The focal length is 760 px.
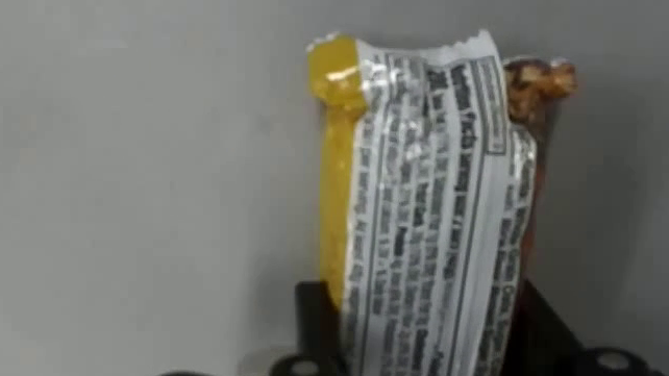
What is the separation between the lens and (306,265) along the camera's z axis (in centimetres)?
17.5

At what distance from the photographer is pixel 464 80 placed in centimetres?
14.1

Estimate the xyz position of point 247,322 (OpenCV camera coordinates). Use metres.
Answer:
(-0.021, 0.032, 0.179)

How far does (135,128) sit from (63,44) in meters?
0.022

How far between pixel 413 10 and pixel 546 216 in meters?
0.055

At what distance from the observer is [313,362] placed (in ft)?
0.413

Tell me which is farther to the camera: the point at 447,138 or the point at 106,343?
the point at 106,343

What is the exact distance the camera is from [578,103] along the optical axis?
0.547ft

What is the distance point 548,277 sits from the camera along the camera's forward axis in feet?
0.589

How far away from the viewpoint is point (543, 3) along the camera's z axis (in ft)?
0.523

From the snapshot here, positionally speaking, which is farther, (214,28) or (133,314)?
(133,314)

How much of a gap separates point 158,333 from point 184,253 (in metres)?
0.023

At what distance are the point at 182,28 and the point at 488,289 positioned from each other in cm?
8.0

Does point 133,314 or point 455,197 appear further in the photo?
point 133,314

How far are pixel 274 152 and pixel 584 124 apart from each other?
6.6cm

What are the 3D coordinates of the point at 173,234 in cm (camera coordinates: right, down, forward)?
(-3.7, 1.1, 17.1)

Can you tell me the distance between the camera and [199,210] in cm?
16.9

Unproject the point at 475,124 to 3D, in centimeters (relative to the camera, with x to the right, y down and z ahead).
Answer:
(2.5, -1.1, 13.8)

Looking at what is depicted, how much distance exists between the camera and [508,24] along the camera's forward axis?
160 mm

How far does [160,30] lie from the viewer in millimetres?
156
